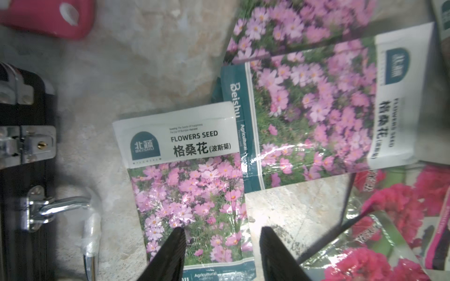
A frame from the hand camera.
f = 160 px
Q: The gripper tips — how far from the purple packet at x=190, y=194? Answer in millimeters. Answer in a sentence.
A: The distance from the fingertips to the purple packet at x=190, y=194 is 69 mm.
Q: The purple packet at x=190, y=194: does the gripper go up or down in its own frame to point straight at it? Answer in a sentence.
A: In the gripper's frame, pointing straight at the purple packet at x=190, y=194 requires the gripper to move down.
